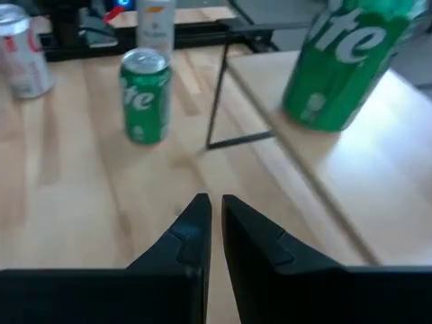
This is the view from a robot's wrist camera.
between the spot at pixel (361, 24) and the shelf @ (340, 180) which is further from camera
Options: the shelf @ (340, 180) | the spot at pixel (361, 24)
the shelf @ (340, 180)
between the spot at pixel (109, 102) and the spot at pixel (322, 124) which is further from camera
Options: the spot at pixel (109, 102) | the spot at pixel (322, 124)
the spot at pixel (109, 102)
between the spot at pixel (402, 245) and the spot at pixel (237, 109) which is further from camera
Options: the spot at pixel (402, 245) | the spot at pixel (237, 109)
the spot at pixel (237, 109)
between the spot at pixel (358, 169) and the spot at pixel (365, 106) which is further from camera
Options: the spot at pixel (365, 106) | the spot at pixel (358, 169)
the spot at pixel (365, 106)
